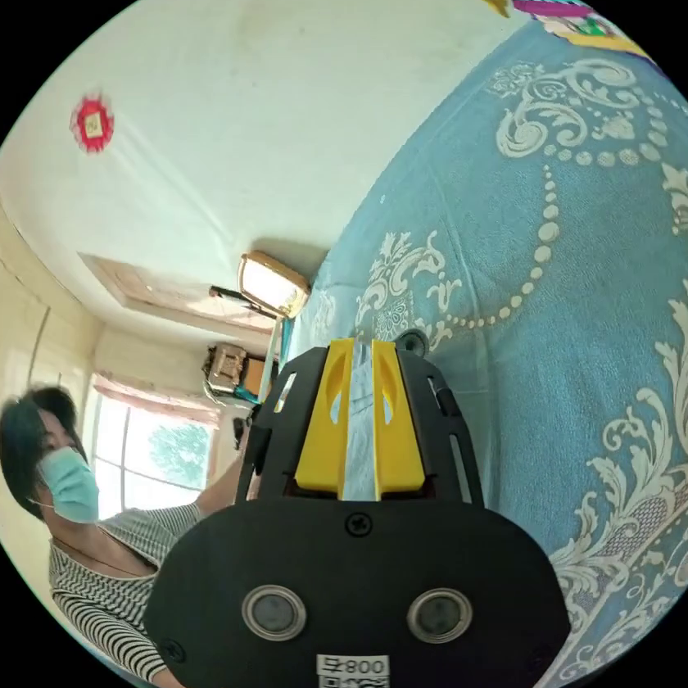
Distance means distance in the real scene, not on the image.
How far off is point 205,462 from point 532,488? A rough figure will do. Say it as you would aloud.
One hundred forty-nine inches.
Of point 305,278 and point 205,462, which sits deeper in the scene?
Point 205,462.
Is it point 357,309 or point 532,488 that's closer to the camera?
Point 532,488.
From this vantage point, how far off is point 187,419? A rough figure will do. Say it as you would aloud.
One hundred two inches.
I'm wondering how far point 189,455 is from point 357,309. A rough figure will do. Say it as you would aloud.
One hundred forty-two inches.
Estimate, in the real 3D scene, the distance from point 305,278 to point 187,419. A rough figure will do. Say it as you would aloud.
One hundred eleven inches.
